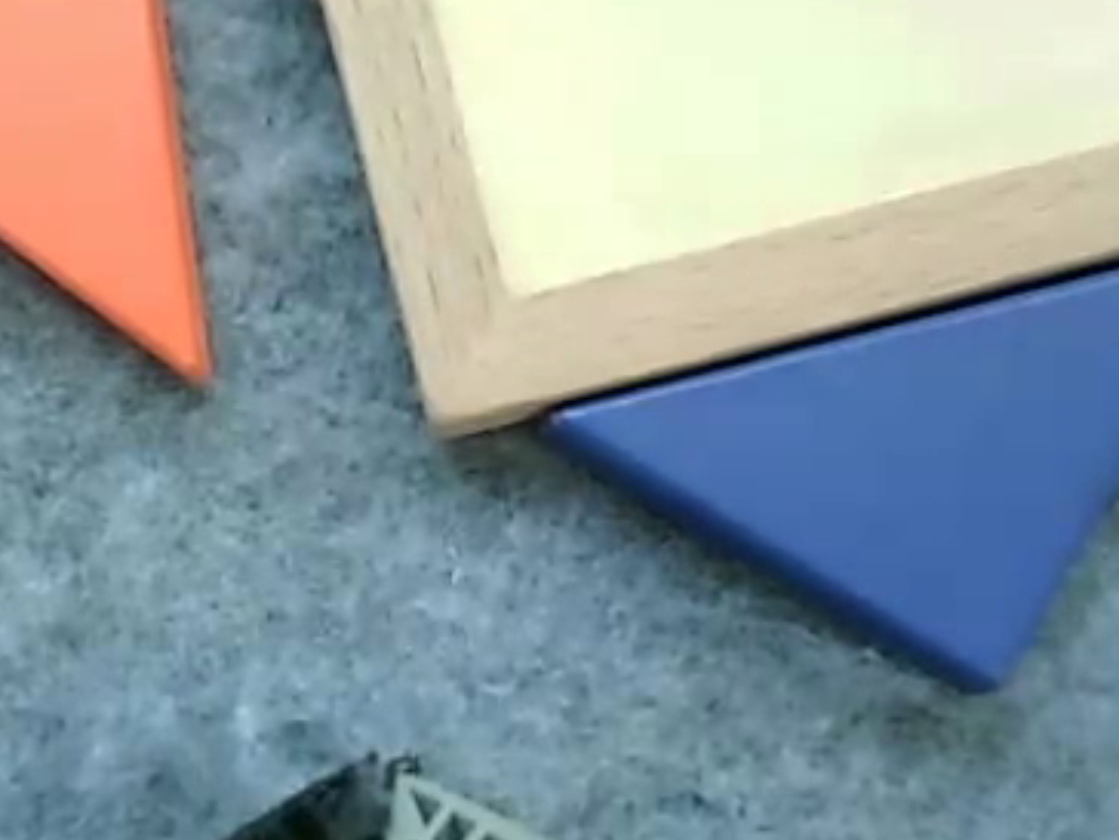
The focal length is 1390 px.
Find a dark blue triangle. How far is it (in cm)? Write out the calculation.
Location: (902, 460)
Endpoints: (891, 323), (984, 686)
Span in pixels = √((984 - 891)² + (686 - 323)²) = 375 px
True span ≈ 3.3 cm
Distance = focal length · true span / span in pixels = 1390 · 3.3 / 375 = 12.2 cm
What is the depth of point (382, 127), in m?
0.128
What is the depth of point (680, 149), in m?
0.133
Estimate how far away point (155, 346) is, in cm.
12.7
